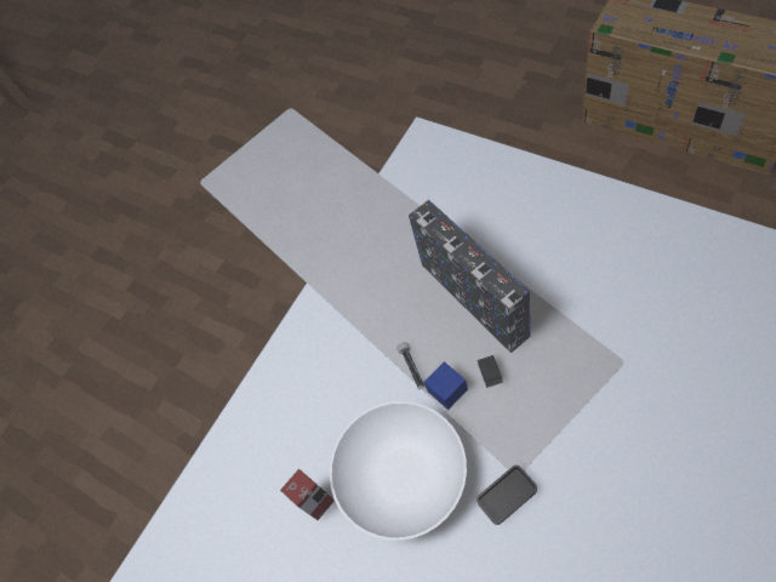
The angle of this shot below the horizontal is 60 degrees.
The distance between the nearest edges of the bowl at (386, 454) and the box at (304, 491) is 0.3 inches.
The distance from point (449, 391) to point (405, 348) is 3.8 inches.
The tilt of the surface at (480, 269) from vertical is 90 degrees.
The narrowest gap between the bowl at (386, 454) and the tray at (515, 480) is 1.0 inches.
